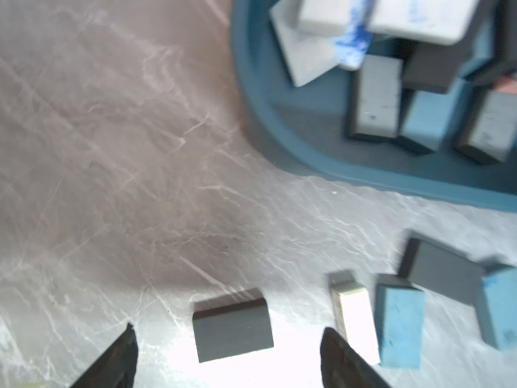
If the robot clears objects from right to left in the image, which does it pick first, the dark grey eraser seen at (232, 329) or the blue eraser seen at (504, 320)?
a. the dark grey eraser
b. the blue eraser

b

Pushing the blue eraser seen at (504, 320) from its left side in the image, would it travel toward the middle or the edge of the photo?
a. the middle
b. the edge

b

